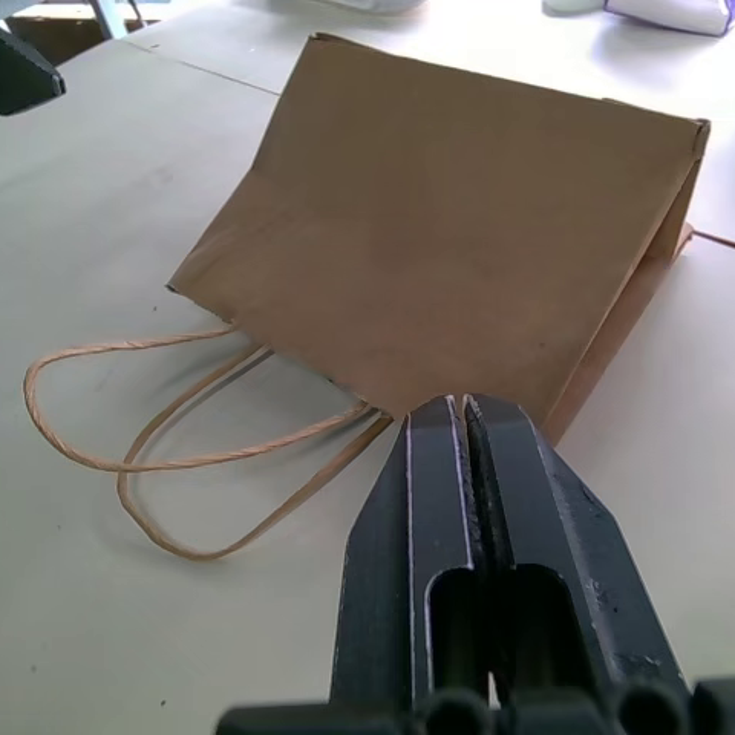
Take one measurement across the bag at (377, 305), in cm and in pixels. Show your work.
Actual span ≈ 21.5 cm
Edges: (169, 550), (559, 92)
Span in the image = √((559 - 169)² + (550 - 92)²) = 602 px
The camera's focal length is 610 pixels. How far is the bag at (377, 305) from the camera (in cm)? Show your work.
Distance = focal length · actual span / span in the image = 610 · 21.5 / 602 = 21.8 cm
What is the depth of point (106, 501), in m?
0.228
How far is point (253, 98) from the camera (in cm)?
45.1
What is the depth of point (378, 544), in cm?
6.6
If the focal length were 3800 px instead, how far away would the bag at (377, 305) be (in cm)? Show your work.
Distance = focal length · actual span / span in the image = 3800 · 21.5 / 602 = 135.7 cm
